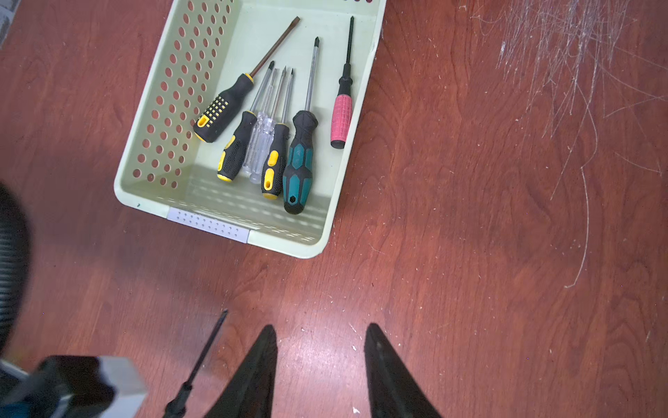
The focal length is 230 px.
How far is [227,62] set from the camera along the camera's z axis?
0.32m

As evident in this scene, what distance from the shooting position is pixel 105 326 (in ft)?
0.96

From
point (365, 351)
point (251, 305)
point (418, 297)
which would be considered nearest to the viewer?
point (365, 351)

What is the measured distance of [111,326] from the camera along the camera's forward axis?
0.29 metres

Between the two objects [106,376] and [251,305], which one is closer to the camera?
[106,376]

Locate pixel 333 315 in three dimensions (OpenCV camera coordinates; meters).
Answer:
(0.008, 0.110, 0.254)

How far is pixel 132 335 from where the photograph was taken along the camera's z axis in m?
0.28

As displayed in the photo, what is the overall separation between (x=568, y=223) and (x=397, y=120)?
0.651 feet

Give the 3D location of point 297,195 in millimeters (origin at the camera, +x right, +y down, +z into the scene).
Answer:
(-30, -11, 249)

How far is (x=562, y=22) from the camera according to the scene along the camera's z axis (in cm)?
26.3

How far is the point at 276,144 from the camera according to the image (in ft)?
0.90

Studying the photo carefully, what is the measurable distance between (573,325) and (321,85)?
0.35 metres

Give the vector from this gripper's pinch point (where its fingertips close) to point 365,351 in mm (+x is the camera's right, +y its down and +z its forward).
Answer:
(16, 5, 1)

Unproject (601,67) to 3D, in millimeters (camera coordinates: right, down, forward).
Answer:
(296, -139, 251)

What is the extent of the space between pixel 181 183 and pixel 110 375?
20.7 cm

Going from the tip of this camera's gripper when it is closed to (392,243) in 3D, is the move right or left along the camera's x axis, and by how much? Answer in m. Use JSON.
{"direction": "right", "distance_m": 0.072}

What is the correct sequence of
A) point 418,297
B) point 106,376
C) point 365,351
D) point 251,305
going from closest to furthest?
point 365,351
point 106,376
point 418,297
point 251,305

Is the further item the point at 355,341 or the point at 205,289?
the point at 205,289

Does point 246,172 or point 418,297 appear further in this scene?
point 246,172

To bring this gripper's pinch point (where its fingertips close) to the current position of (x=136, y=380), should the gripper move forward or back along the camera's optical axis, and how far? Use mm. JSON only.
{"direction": "forward", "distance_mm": 47}

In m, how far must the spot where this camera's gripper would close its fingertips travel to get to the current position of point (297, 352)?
0.19

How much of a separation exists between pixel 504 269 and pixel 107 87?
559 mm

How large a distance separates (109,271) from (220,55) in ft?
0.98

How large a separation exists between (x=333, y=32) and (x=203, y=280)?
0.33m

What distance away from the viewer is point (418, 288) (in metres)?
0.25

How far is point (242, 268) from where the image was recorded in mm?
276

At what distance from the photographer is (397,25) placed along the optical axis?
28.8 centimetres
